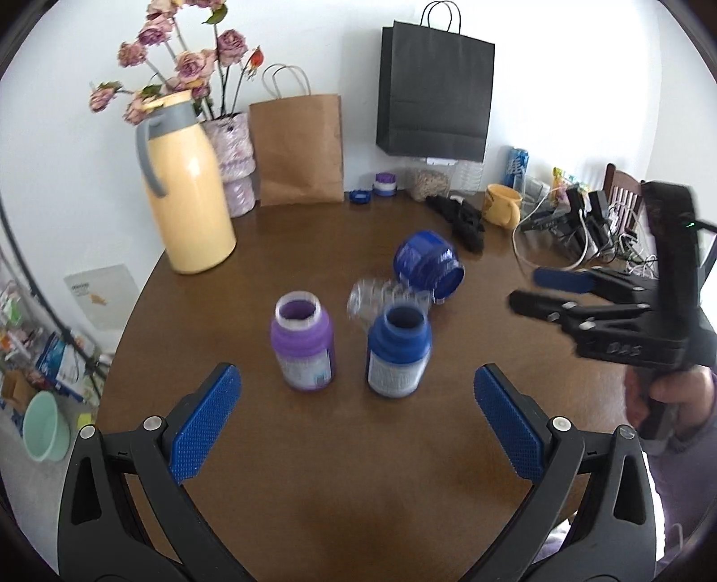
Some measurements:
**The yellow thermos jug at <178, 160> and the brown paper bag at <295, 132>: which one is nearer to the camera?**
The yellow thermos jug is nearer.

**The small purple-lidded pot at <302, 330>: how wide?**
Around 5.8 cm, I'd say.

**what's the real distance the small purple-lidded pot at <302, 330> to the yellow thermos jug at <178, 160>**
Roughly 32.5 cm.

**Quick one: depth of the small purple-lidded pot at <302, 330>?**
Roughly 22.9 cm from the viewpoint.

